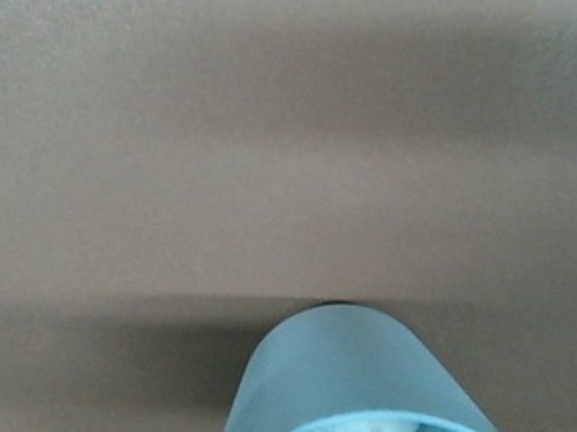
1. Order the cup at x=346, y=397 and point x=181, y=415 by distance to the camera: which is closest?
cup at x=346, y=397
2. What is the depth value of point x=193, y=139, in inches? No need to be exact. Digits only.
8
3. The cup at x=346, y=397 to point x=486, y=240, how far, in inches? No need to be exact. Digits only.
3
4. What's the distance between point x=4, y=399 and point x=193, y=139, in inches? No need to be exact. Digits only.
4
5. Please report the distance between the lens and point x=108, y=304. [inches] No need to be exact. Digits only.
9
